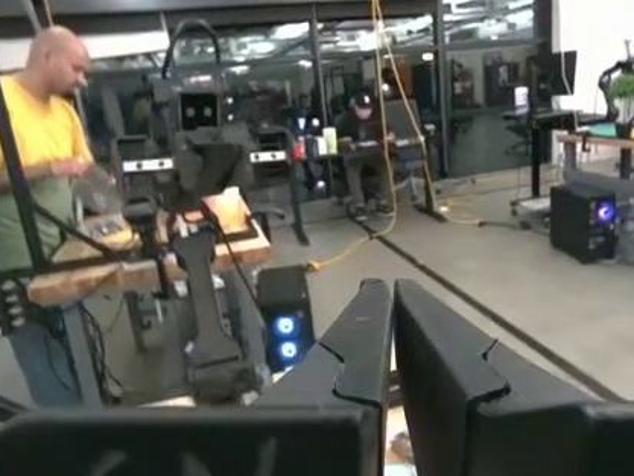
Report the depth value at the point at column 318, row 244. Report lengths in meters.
About 4.596 m.

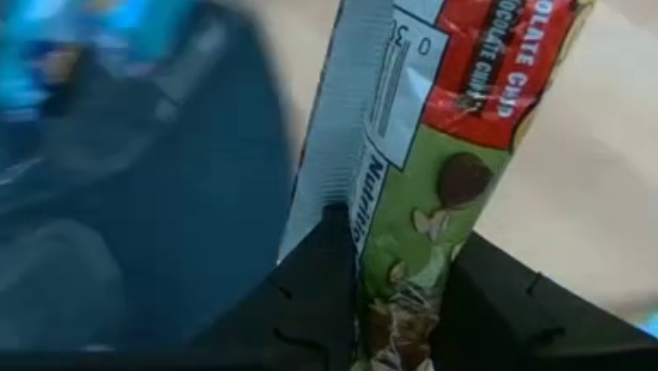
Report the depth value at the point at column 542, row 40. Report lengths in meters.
About 0.063 m.

